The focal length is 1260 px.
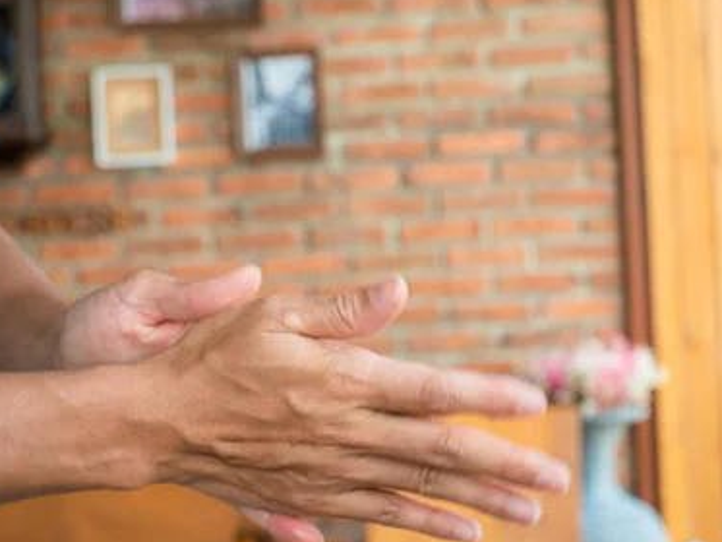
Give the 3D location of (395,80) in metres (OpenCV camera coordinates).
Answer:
(0.10, -0.54, 3.56)

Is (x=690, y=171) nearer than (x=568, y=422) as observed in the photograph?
No

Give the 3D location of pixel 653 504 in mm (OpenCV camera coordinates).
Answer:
(792, 633, 3358)

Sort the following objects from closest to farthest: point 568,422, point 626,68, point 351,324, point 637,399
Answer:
1. point 351,324
2. point 568,422
3. point 637,399
4. point 626,68

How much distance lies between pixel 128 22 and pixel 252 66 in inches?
14.7

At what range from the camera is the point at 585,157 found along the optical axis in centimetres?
349

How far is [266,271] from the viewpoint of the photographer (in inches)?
142

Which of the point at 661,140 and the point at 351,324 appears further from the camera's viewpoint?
the point at 661,140

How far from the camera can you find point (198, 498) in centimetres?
347

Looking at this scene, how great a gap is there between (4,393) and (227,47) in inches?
115

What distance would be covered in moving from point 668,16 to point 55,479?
111 inches

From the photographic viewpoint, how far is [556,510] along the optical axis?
215cm

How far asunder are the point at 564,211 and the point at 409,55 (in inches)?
24.4

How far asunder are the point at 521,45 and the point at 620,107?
0.33 m

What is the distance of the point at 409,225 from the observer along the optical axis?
11.7ft

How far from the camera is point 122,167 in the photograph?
366cm

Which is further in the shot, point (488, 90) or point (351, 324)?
point (488, 90)

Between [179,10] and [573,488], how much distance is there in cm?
202

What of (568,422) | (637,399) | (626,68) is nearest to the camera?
(568,422)

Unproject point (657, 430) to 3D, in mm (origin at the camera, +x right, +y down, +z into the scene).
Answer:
(797, 430, 3339)

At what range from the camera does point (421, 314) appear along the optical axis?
354cm

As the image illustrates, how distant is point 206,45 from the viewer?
3616mm

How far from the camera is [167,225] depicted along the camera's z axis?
364 cm
